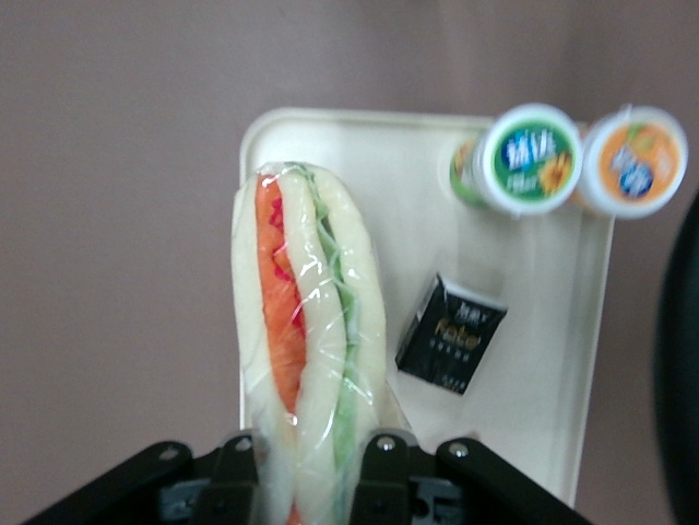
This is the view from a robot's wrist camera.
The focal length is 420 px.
Query: I'd like the distance from the camera to the sandwich at (307, 328). In millimeters, please. Digits only.
Result: 135
Query: How far from the camera would you say the black carton at (450, 334) is? In millimeters, please. Digits only.
Result: 291
Query: please estimate depth for the tray at (545, 361)
In millimeters, please. Digits only.
Result: 325
Query: Please determine how far apart the surface at (141, 109) and the tray at (545, 361) are. In millimeters, please. Digits only.
Result: 352
Query: Find the distance between the surface at (158, 129) and the camera. In millimeters, please. Digits only.
Result: 296
Query: Is the surface at (440, 293) in front of the surface at (508, 409), as seen from the camera? Return a boolean.
Result: true
